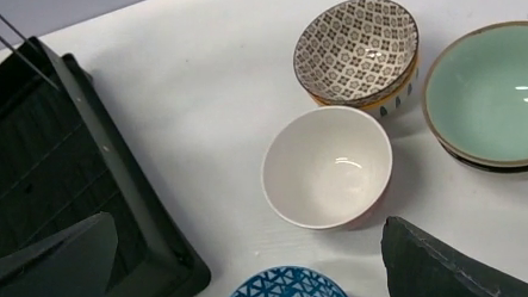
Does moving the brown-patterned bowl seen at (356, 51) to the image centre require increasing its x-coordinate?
no

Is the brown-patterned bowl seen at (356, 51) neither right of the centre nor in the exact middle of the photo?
no

